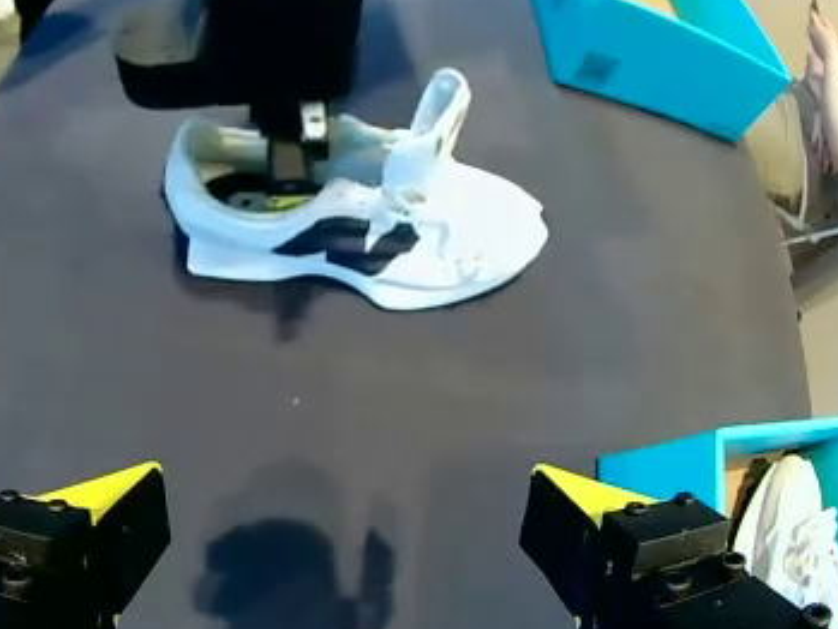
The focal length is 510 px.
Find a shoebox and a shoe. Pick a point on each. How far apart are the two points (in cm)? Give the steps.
Shoebox: pixel (647, 30), depth: about 41.3 cm
Shoe: pixel (419, 229), depth: about 34.7 cm
Gap across the image: about 35.1 cm
Depth gap = 41.3 - 34.7 = 6.6 cm
Distance = sqrt(gap across the image^2 + depth gap^2) = sqrt(35.1^2 + 6.6^2) = 35.7 cm
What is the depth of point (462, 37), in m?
0.529
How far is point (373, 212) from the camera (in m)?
0.325
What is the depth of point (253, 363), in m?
0.366
